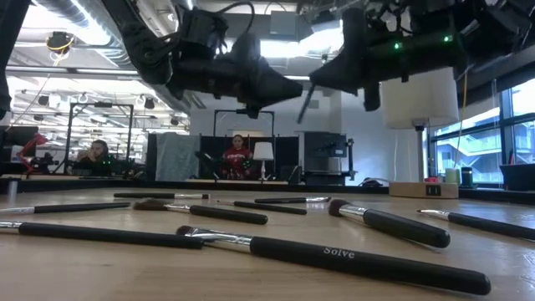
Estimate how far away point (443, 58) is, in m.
0.362
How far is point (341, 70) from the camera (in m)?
0.410
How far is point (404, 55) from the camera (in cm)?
37.5
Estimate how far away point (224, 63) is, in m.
0.435
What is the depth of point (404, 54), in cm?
37.5
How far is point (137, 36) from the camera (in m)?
0.416
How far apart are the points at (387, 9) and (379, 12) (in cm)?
1.1
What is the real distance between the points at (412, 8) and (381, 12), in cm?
4.1
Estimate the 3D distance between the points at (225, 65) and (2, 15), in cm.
31.6
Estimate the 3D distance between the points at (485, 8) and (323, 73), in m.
0.217
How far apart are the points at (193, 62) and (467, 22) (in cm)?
39.3
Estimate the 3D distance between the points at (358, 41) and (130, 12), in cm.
34.9
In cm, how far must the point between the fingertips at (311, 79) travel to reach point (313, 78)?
1.3
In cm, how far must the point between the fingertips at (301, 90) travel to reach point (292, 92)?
1.8
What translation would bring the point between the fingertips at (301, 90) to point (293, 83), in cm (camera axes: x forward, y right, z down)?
-1.1, -1.3, -0.9
